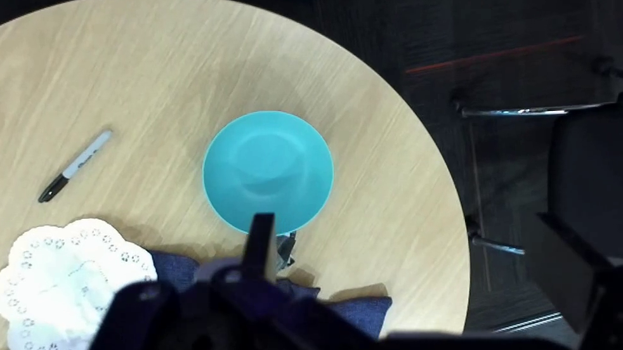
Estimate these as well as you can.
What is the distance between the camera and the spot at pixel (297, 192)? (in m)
0.683 m
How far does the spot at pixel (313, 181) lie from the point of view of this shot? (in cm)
67.3 cm
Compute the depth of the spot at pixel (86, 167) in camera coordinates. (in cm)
61.9 cm
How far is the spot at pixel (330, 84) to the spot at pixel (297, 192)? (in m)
0.165 m
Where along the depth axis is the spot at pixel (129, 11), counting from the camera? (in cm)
58.7 cm
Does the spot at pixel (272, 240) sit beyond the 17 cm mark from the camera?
no
